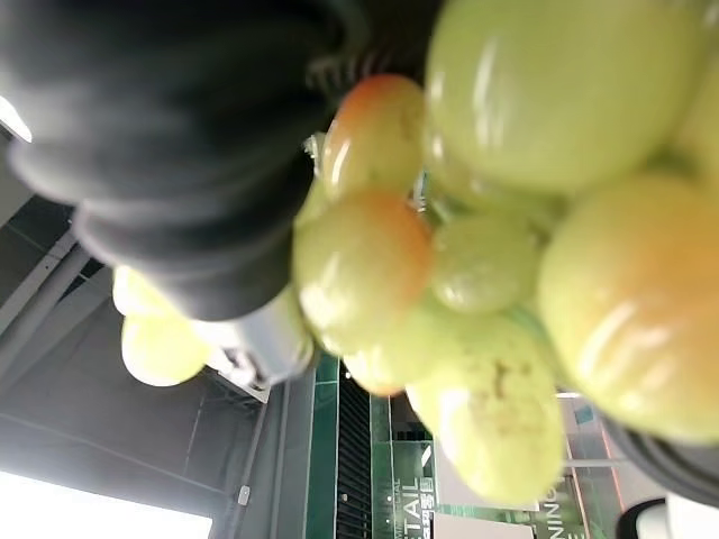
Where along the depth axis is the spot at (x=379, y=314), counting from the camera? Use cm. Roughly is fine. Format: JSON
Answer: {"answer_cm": 7}
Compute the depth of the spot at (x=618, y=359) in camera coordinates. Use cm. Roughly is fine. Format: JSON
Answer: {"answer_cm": 6}
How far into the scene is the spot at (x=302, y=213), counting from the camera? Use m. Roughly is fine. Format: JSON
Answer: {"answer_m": 0.08}
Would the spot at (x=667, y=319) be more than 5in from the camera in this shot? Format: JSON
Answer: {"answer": false}
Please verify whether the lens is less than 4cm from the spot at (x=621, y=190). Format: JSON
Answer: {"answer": false}
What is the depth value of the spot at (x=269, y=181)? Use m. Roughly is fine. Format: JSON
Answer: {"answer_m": 0.07}
